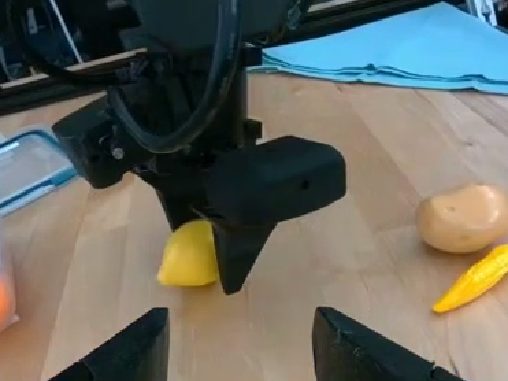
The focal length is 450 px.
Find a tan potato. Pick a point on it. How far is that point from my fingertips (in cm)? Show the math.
Where the fingertips would meet: pixel (245, 329), depth ≈ 11.0 cm
Tan potato: pixel (466, 217), depth ≈ 26.5 cm
Forward = object depth - fingertip depth = 26.5 - 11.0 = 15.5 cm
Right of the fingertips ≈ 14.8 cm
Down from the fingertips ≈ -4.0 cm
Straight-line distance = √(forward² + right² + down²) = √(15.5² + 14.8² + (-4.0)²) = 21.8 cm
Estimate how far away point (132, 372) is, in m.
0.07
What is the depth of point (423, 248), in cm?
29.2
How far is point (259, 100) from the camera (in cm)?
52.2
